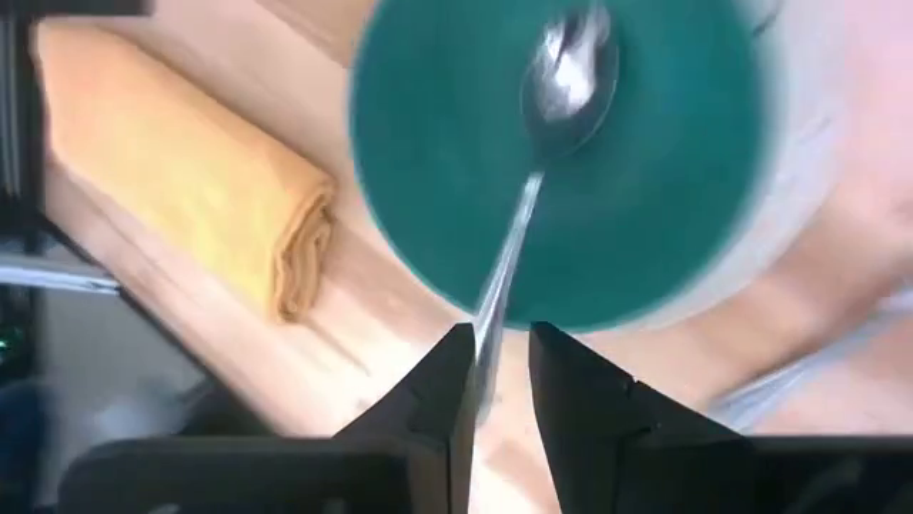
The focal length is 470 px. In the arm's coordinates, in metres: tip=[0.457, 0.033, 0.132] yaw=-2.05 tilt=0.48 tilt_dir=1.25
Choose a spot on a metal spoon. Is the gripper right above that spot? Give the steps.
Metal spoon: pixel (571, 72)
Where the gripper would land: (597, 212)
Gap right in the picture: about -0.020 m
Gap up in the picture: about 0.052 m
Picture right, in the arm's axes = (cos(yaw), sin(yaw)) = (cos(-2.05), sin(-2.05)) = (-0.461, -0.887)
Picture up, in the arm's axes = (-sin(yaw), cos(yaw)) = (0.887, -0.461)
Move = gap right * picture right + gap up * picture up = -0.020 * (-0.461, -0.887) + 0.052 * (0.887, -0.461) = (0.055, -0.006) m
New position = tip + move = (0.457, 0.033) + (0.055, -0.006) = (0.512, 0.027) m
Distance to move = sqrt(0.055^2 + (-0.006)^2) = 0.055 m
Lined up (within 0.02 m)? 0.055 >= 0.02, so no
